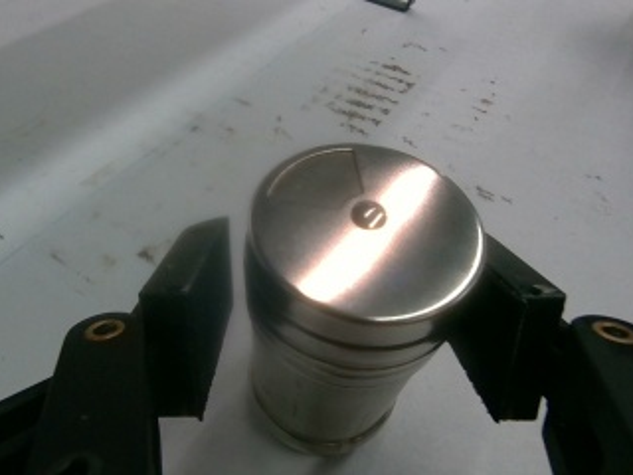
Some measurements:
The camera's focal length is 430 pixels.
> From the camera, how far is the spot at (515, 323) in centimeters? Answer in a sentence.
The spot at (515, 323) has a depth from the camera of 7.4 cm.
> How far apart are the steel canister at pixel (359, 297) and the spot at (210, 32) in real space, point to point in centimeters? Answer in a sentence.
Taking depth into account, the steel canister at pixel (359, 297) and the spot at (210, 32) are 24.7 cm apart.
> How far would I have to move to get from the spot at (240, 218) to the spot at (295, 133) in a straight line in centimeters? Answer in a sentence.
The Euclidean distance from the spot at (240, 218) to the spot at (295, 133) measures 5.9 cm.
